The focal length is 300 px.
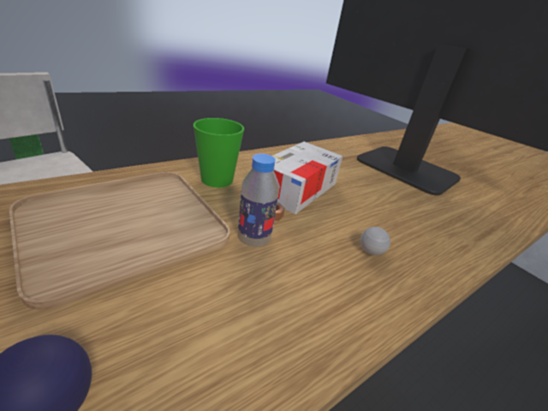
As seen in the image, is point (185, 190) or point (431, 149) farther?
point (431, 149)

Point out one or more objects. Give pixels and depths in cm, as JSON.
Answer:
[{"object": "ball", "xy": [375, 241], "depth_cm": 43.2}, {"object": "bottle", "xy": [259, 202], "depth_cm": 39.6}, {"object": "tray", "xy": [107, 235], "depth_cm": 41.2}, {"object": "box", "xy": [305, 175], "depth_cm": 50.8}]

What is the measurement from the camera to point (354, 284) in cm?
40.1

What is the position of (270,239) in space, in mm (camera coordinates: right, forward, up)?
(-6, 450, -51)

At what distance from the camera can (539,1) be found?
0.51 metres

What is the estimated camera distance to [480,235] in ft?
1.80

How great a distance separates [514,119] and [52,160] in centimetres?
181.7

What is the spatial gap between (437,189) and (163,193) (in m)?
0.57

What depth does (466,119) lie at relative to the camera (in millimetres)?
636

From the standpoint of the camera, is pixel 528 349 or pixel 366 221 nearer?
pixel 366 221

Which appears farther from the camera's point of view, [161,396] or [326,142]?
[326,142]

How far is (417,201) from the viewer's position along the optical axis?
2.048ft

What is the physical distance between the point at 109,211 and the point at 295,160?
320mm

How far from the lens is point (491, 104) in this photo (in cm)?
59.9

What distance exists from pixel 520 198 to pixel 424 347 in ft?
3.25

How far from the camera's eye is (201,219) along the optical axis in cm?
47.0

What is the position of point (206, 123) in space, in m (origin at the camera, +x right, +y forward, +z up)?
(-0.125, 0.558, 0.152)

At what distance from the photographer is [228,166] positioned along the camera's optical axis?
1.779 ft
